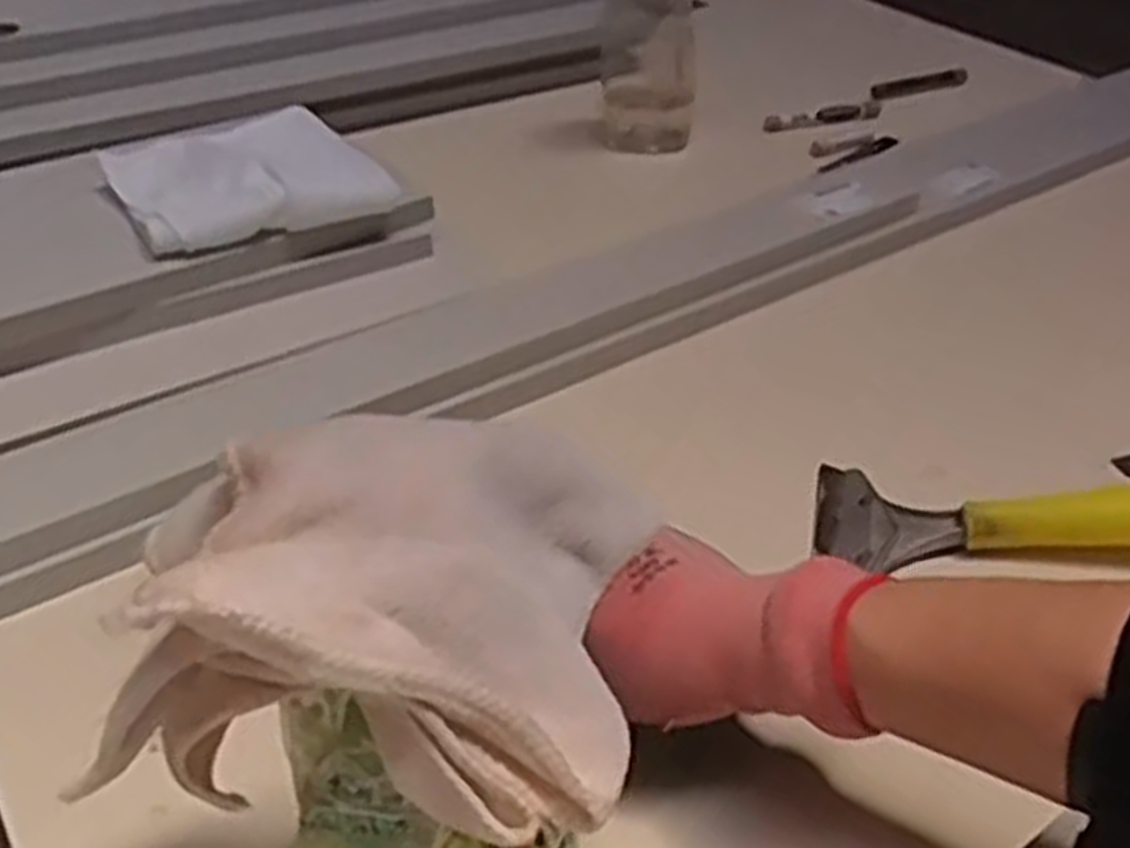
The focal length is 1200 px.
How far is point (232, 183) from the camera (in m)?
0.727
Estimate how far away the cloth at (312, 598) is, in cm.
29.1
